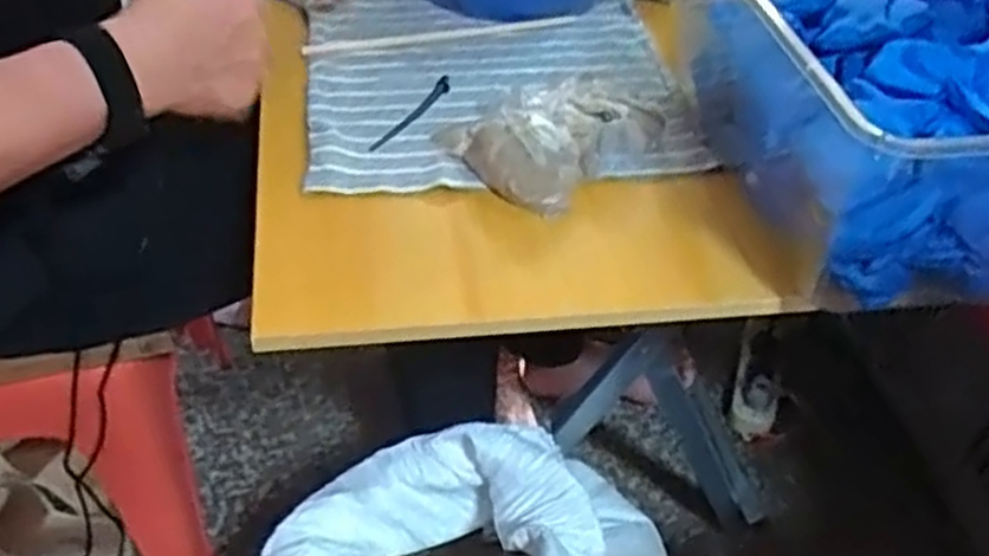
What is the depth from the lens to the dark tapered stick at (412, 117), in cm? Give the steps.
Opposite edges: (372, 152), (449, 77)
Physical size across the line of sight ≈ 7.7 cm
Size in pixels = √((449 − 372)² + (152 − 77)²) = 107 px
Focal length ≈ 940 px
Distance from the camera = focal length × physical size ÷ size in pixels = 940 × 7.7 ÷ 107 = 67.6 cm
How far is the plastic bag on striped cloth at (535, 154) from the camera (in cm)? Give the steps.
Opposite edges: (491, 190), (658, 105)
Physical size across the line of sight ≈ 13.0 cm
Size in pixels = √((658 − 491)² + (190 − 105)²) = 187 px
Distance from the camera = focal length × physical size ÷ size in pixels = 940 × 13.0 ÷ 187 = 65.3 cm
